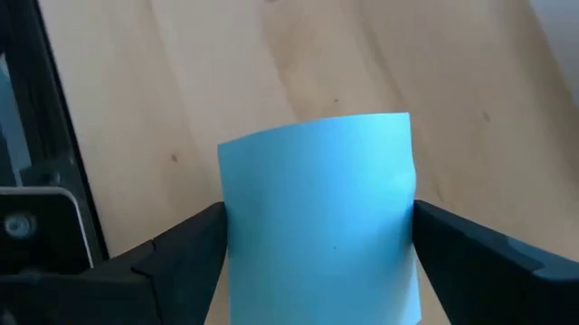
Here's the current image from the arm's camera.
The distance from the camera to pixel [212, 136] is 12.1 cm.
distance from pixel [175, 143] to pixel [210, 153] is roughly 1.6 cm
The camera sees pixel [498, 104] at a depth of 10.9 cm.
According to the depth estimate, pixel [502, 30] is 11.0 cm from the camera.
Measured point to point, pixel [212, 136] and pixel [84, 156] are 5.6 cm apart.
